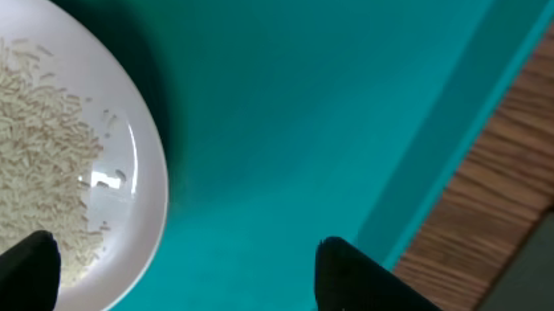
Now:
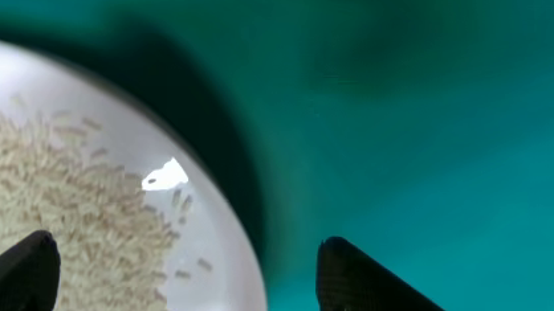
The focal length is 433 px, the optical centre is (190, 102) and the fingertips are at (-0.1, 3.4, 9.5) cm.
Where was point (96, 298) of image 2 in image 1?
[29, 202]
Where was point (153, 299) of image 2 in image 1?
[76, 205]
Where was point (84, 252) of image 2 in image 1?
[25, 158]
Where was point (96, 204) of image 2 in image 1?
[39, 118]
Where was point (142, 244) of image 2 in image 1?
[73, 154]
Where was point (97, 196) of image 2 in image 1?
[41, 111]
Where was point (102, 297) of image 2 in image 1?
[34, 201]
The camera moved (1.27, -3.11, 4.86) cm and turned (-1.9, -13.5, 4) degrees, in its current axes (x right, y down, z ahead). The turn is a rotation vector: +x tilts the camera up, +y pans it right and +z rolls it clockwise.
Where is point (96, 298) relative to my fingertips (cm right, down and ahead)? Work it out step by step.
In image 1: (29, 202)
Lens distortion: small
Without the rotation = (29, 202) rotated by (1.9, 13.5, -4) degrees = (145, 189)
Disparity in y = 189 - 298 = -109 px
Pixels from centre = 189 - 102 = 87 px
Depth = (focal length * move down - pixels from centre * move ahead) / disparity = (433 * (-3.11) - 87 * 4.86) / (-109) = (-1346.63 - 422.82) / (-109) = -1769.45 / (-109) = 16.2 cm
Right of the camera = (x - centre x) * depth / focal length = (96 - 190) * 16.2 / 433 = -3.5 cm
Down from the camera = (y - centre y) * depth / focal length = (298 - 102) * 16.2 / 433 = 7.3 cm
Offset = (right, down, depth) - fingertips = (-3.5, 7.3, 16.2) - (-0.1, 3.4, 9.5) = (-3.4, 3.9, 6.7) cm
If I closed now, would that point be between the fingertips? no
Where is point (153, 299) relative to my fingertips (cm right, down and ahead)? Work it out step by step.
In image 1: (76, 205)
Lens distortion: small
Without the rotation = (76, 205) rotated by (1.9, 13.5, -4) degrees = (188, 191)
Disparity in y = 191 - 299 = -108 px
Pixels from centre = 191 - 102 = 89 px
Depth = (focal length * move down - pixels from centre * move ahead) / disparity = (433 * (-3.11) - 89 * 4.86) / (-108) = (-1346.63 - 432.54) / (-108) = -1779.17 / (-108) = 16.5 cm
Right of the camera = (x - centre x) * depth / focal length = (153 - 190) * 16.5 / 433 = -1.4 cm
Down from the camera = (y - centre y) * depth / focal length = (299 - 102) * 16.5 / 433 = 7.5 cm
Offset = (right, down, depth) - fingertips = (-1.4, 7.5, 16.5) - (-0.1, 3.4, 9.5) = (-1.3, 4.1, 7.0) cm
If I closed now, would that point be between the fingertips? no
